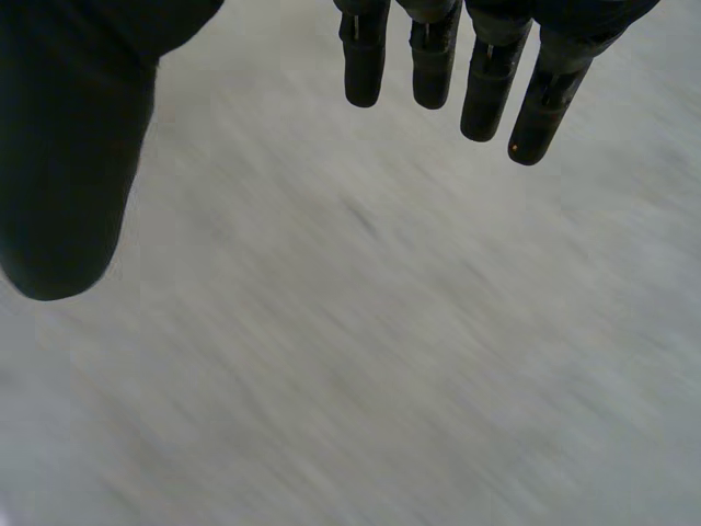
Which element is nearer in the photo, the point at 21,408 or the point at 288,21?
the point at 21,408

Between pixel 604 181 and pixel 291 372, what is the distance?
1.874 ft

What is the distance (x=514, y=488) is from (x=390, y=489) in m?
0.170

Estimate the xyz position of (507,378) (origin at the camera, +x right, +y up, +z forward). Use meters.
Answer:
(0.226, -0.168, 0.605)

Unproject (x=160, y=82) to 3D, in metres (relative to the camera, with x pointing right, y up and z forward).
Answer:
(-0.272, 0.258, 0.626)

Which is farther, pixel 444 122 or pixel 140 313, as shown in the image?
pixel 444 122

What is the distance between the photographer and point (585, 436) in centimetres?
60.3

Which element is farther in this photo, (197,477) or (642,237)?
(642,237)

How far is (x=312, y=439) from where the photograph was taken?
556mm

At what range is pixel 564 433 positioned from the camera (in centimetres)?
60.0

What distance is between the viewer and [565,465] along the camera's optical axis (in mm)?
591

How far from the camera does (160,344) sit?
55.6 centimetres

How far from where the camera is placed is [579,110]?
2.328ft

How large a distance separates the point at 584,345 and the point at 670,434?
176mm

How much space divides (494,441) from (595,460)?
151mm

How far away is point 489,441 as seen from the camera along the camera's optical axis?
0.584 metres

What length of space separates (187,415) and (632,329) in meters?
0.647

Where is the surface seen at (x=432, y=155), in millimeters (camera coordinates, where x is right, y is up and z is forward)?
(130, 159, 658)

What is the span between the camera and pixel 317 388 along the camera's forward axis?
22.42 inches

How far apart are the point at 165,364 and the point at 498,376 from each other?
45.0cm

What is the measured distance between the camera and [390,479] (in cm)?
55.8
